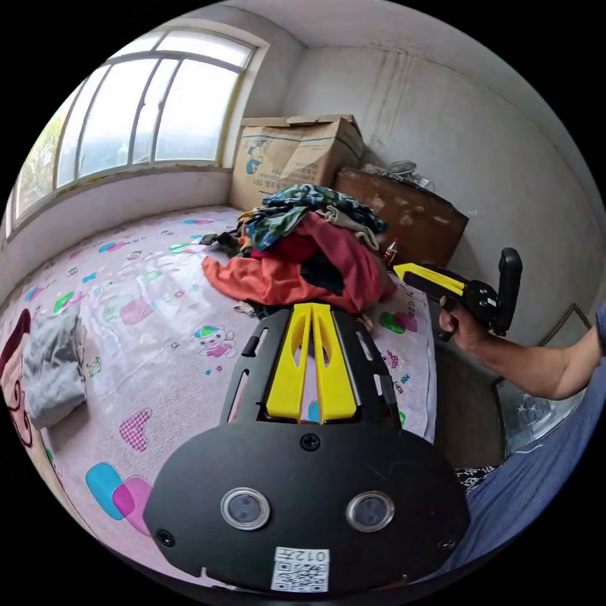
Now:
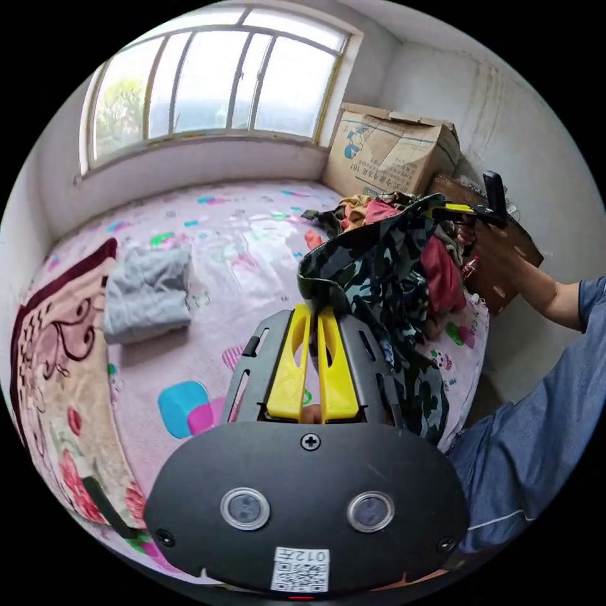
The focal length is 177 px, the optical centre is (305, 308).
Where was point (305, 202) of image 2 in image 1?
[208, 228]
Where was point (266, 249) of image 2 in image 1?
[160, 289]
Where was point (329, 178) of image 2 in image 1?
[234, 199]
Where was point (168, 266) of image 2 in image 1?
[57, 335]
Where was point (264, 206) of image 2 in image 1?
[163, 241]
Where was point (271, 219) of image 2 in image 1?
[168, 254]
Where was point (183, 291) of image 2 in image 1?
[74, 361]
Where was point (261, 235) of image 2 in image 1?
[156, 274]
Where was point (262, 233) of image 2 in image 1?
[157, 272]
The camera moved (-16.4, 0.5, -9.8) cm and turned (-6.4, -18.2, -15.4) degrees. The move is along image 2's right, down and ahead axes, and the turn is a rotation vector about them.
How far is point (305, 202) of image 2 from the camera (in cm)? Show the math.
Match in image 1: (208, 228)
Lens distortion: too large to triangulate
Depth ≈ 135.1 cm
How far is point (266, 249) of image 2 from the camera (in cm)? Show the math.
Match in image 1: (160, 289)
Lens distortion: too large to triangulate
Depth ≈ 80.5 cm
